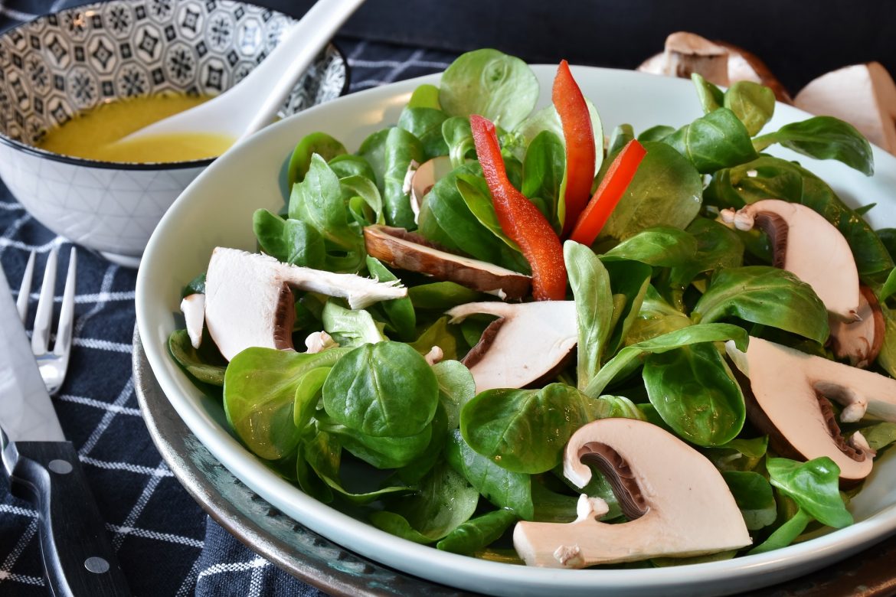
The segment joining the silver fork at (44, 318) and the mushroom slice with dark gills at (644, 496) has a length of 0.215 m.
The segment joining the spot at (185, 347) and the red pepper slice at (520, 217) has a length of 0.093 m.
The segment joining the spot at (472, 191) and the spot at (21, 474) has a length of 0.144 m.
